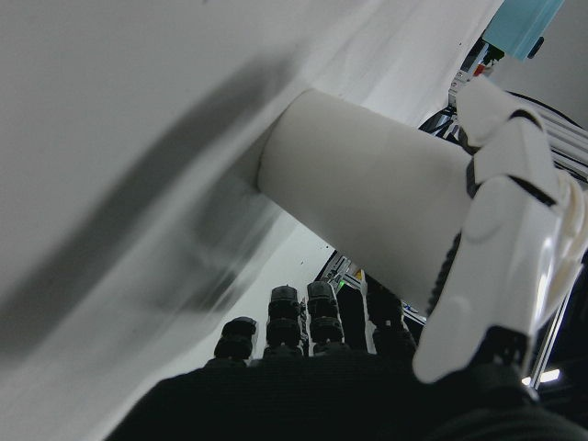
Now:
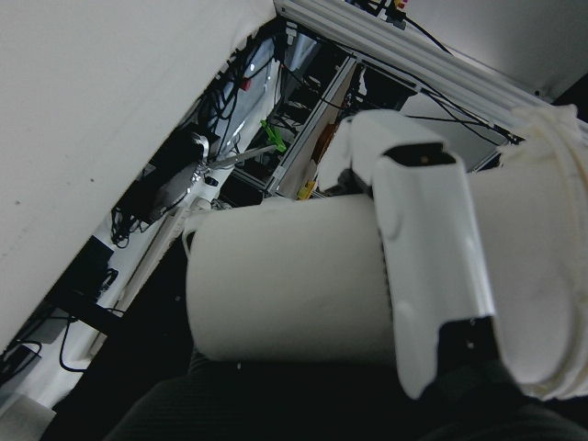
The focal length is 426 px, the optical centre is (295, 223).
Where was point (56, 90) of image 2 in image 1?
hidden
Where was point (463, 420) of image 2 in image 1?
on the gripper
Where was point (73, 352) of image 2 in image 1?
hidden
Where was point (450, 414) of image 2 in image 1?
on the gripper
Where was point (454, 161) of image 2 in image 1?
on the gripper
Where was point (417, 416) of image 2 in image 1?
on the gripper
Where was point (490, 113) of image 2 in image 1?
out of view
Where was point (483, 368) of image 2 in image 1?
on the gripper
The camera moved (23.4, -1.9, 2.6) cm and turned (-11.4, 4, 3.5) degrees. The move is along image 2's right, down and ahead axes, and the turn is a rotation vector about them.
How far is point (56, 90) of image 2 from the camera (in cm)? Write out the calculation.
Match in image 1: hidden, so can't triangulate
Depth: about 36.7 cm
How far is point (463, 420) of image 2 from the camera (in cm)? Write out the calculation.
Match in image 1: it moves with the camera, so can't triangulate
Depth: about 7.8 cm
